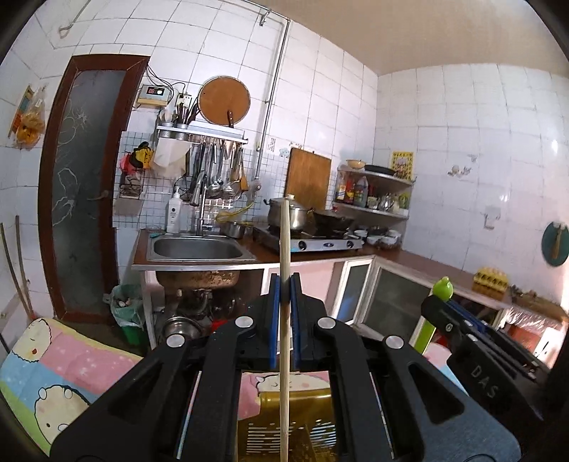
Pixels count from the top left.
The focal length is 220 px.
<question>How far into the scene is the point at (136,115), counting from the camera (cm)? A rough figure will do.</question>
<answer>99 centimetres</answer>
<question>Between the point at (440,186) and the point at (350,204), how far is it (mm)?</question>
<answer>878 millimetres</answer>
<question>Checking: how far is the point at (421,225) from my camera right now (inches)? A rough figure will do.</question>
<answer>68 inches</answer>
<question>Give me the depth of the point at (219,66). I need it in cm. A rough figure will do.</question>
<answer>118 centimetres</answer>
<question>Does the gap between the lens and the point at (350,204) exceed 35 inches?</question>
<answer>yes</answer>
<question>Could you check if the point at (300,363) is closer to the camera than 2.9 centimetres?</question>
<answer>no</answer>
